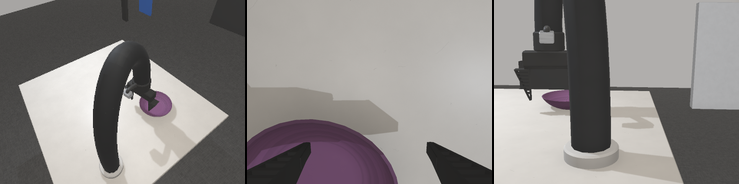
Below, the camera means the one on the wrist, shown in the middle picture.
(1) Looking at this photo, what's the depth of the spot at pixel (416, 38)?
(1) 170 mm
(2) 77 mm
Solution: (1) 170 mm
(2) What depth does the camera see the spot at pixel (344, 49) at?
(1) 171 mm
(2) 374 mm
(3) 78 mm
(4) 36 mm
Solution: (1) 171 mm
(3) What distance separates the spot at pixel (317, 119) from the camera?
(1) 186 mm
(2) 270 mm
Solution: (1) 186 mm
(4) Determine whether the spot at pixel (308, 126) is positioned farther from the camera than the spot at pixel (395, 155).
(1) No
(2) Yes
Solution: (1) No
